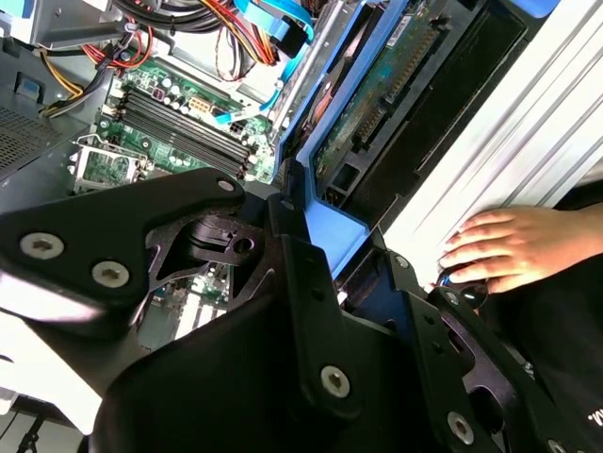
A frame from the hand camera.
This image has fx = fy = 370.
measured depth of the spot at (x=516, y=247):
428 millimetres
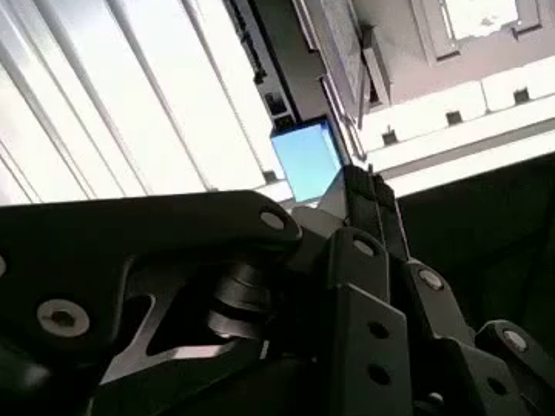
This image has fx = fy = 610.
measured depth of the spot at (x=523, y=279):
1358 millimetres
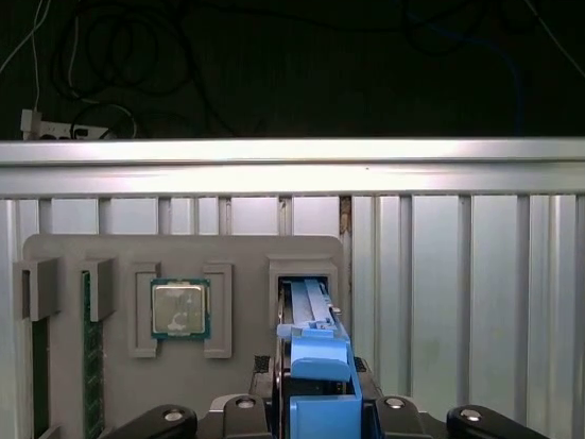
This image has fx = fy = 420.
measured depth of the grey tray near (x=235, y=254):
268 millimetres
